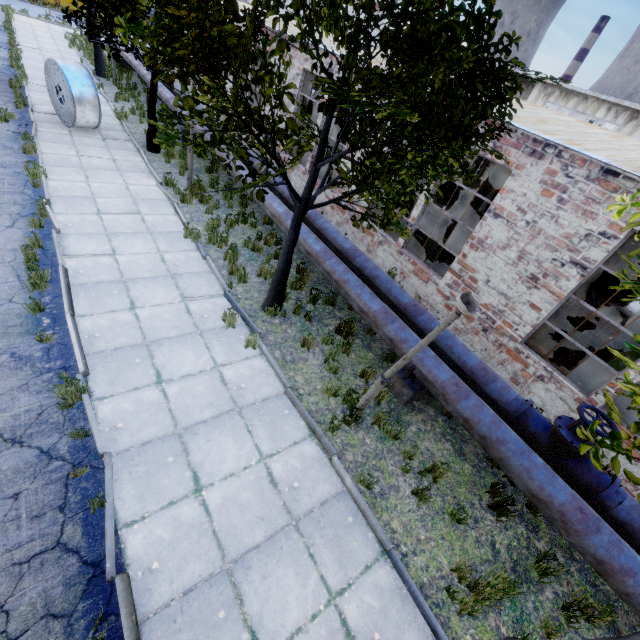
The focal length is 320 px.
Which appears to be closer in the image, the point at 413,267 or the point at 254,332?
the point at 254,332

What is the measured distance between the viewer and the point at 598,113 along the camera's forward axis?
22.1 metres

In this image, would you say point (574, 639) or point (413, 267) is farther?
point (413, 267)

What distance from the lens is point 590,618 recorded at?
15.4 ft

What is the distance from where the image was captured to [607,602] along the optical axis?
5043 mm

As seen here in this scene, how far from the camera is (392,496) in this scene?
5289 mm

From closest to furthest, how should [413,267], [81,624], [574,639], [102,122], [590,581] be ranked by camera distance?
1. [81,624]
2. [574,639]
3. [590,581]
4. [413,267]
5. [102,122]

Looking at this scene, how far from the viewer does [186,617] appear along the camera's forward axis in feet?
11.7

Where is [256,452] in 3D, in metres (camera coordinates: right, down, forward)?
(-1.03, 2.14, 5.17)

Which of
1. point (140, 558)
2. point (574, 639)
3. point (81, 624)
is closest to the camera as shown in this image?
point (81, 624)

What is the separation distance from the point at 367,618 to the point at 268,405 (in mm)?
3251

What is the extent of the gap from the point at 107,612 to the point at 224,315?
4.77m

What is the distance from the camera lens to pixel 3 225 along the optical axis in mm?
7305

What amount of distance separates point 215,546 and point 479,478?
4.76m

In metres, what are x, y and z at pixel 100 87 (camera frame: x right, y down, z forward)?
(-11.50, -12.18, 16.77)

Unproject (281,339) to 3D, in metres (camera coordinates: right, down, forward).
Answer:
(-0.87, 0.44, 7.22)

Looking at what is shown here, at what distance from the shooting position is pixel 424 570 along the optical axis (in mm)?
4617

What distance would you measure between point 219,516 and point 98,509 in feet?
4.90

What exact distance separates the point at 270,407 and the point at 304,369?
1.21 meters

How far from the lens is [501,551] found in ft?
16.9

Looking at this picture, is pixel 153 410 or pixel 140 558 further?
pixel 153 410

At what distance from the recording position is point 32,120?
11.5 metres

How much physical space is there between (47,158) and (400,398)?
12750 millimetres
